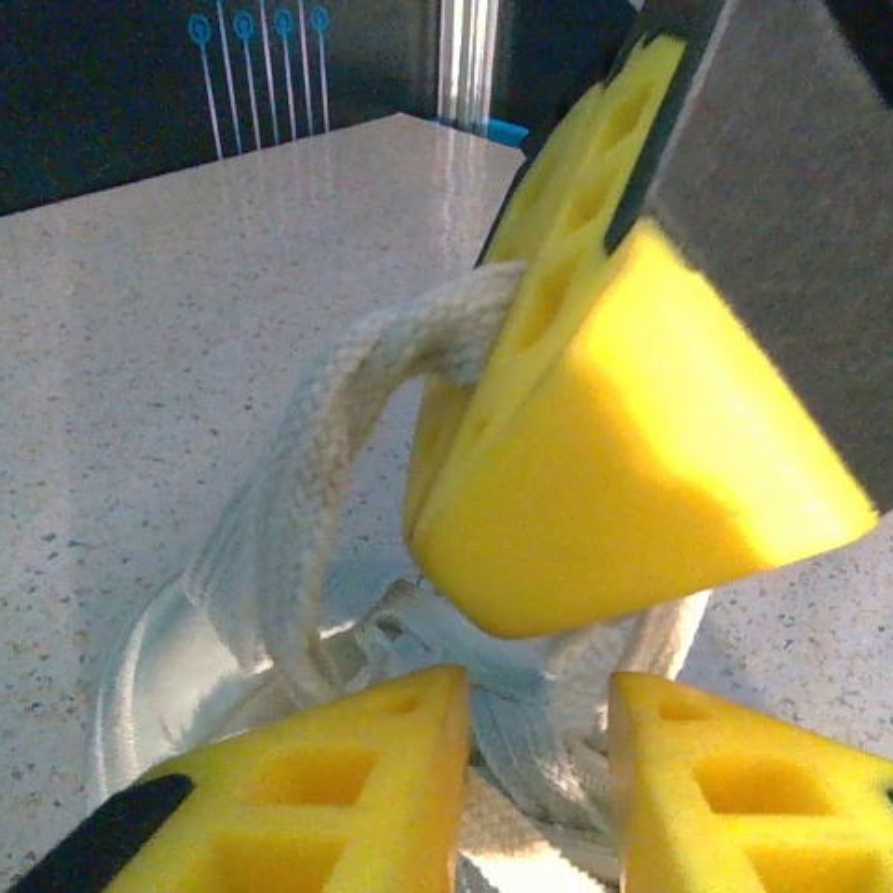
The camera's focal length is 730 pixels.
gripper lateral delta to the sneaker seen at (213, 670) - Left: 71 mm
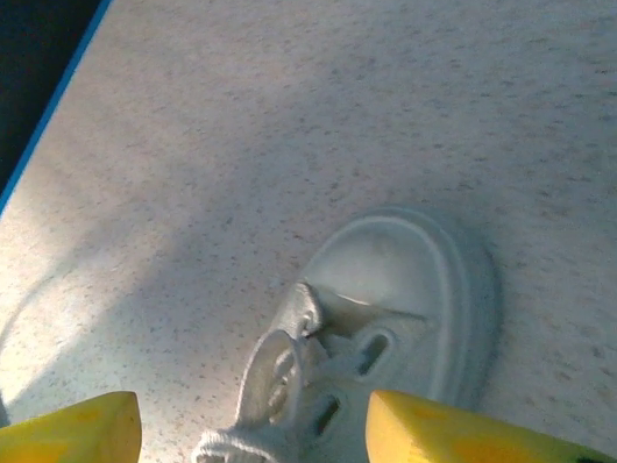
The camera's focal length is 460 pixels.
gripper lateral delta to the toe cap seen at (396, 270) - Right: 60 mm
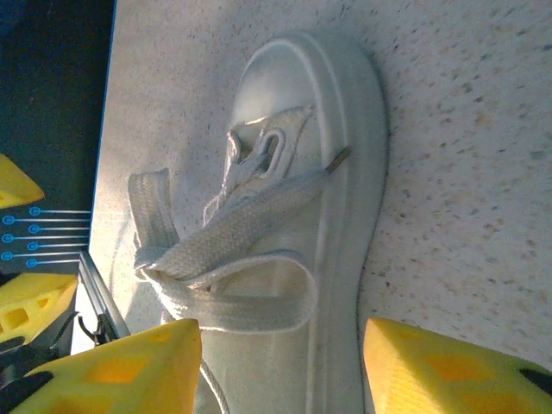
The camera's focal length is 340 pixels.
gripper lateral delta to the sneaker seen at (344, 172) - Right: 28 mm
